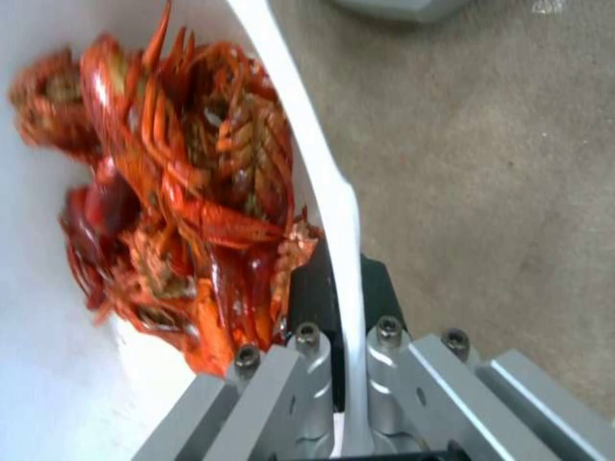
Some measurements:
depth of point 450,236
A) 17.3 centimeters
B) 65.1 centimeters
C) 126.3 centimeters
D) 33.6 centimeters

B)

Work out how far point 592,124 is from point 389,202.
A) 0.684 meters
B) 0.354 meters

B)

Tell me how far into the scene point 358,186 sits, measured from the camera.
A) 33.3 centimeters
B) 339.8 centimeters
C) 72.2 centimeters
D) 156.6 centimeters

C)

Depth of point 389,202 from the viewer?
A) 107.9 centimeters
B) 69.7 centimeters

B)

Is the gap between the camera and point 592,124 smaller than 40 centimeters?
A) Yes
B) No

B)

